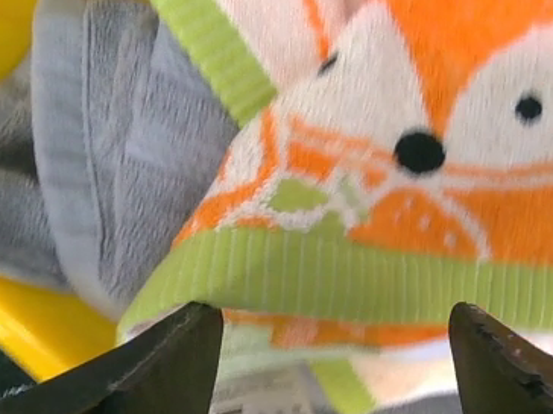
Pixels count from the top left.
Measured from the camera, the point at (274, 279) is 0.151 meters away.
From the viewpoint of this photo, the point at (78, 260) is 0.181 meters away.
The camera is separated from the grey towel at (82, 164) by 0.183 meters.
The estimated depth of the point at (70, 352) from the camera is 0.180 meters.
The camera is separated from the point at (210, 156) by 0.166 meters.
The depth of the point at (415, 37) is 0.159 meters.
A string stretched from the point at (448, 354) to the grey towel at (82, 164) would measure 0.122 meters.
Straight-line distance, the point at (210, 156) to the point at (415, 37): 0.064 meters.
